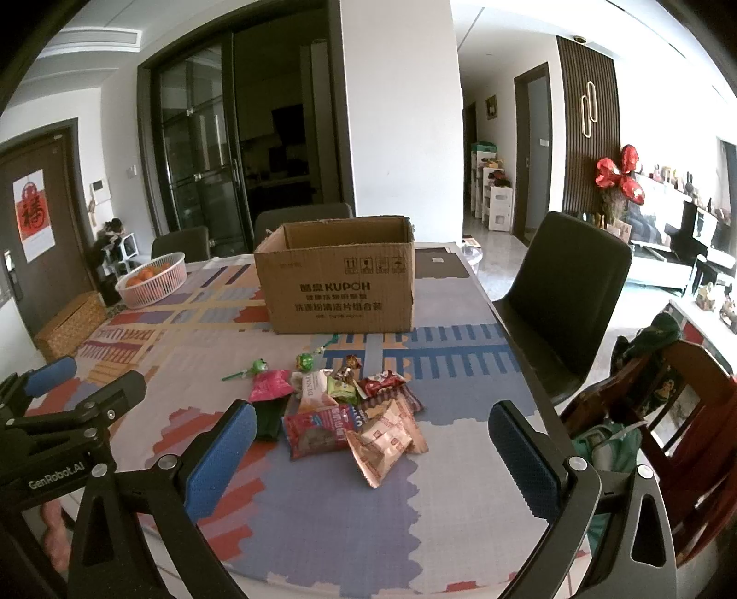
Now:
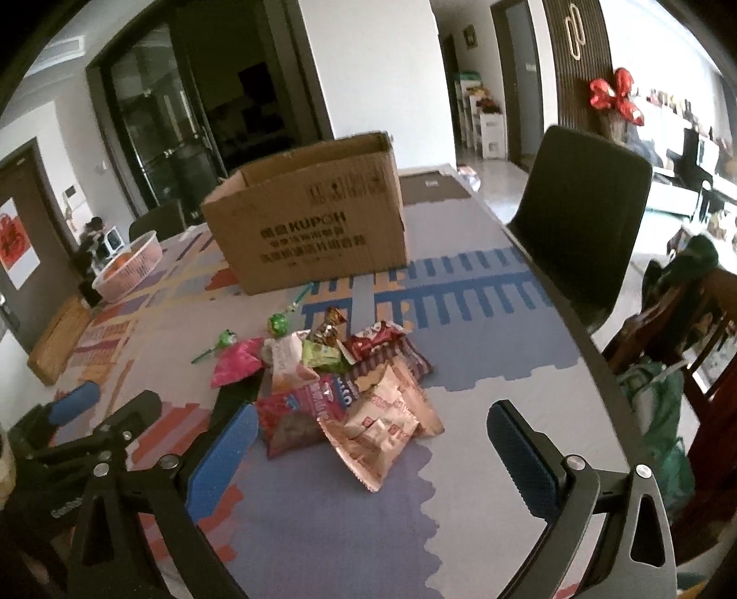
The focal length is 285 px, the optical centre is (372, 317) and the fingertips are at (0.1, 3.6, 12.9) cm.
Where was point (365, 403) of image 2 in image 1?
[376, 421]
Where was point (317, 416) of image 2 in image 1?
[336, 431]
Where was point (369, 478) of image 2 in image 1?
[372, 477]
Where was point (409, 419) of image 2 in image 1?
[406, 436]
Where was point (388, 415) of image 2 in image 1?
[392, 431]
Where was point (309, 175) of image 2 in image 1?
[348, 250]
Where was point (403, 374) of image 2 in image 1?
[403, 407]
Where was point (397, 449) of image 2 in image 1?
[395, 456]
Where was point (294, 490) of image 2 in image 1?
[310, 484]
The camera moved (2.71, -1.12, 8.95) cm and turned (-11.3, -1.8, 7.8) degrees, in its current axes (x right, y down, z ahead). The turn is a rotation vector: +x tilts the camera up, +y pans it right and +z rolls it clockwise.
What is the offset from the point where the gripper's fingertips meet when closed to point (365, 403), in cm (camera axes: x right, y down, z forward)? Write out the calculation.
In image 1: (376, 421)
Lens distortion: too large to triangulate
Depth by eye ≈ 18.1 cm
Right of the camera ≈ -0.5 cm
Down from the camera ≈ 5.7 cm
From the fingertips = (right, down, depth) - fingertips = (-0.5, 5.7, 18.1) - (0.1, 3.6, 12.9) = (-0.6, 2.1, 5.2) cm
Between the fingers? no
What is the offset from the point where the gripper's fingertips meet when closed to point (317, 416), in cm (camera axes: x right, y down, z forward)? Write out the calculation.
In image 1: (336, 431)
Lens distortion: too large to triangulate
Depth by eye ≈ 21.2 cm
Right of the camera ≈ -4.3 cm
Down from the camera ≈ 7.8 cm
From the fingertips = (right, down, depth) - fingertips = (-4.3, 7.8, 21.2) - (0.1, 3.6, 12.9) = (-4.4, 4.2, 8.3) cm
Between the fingers? no
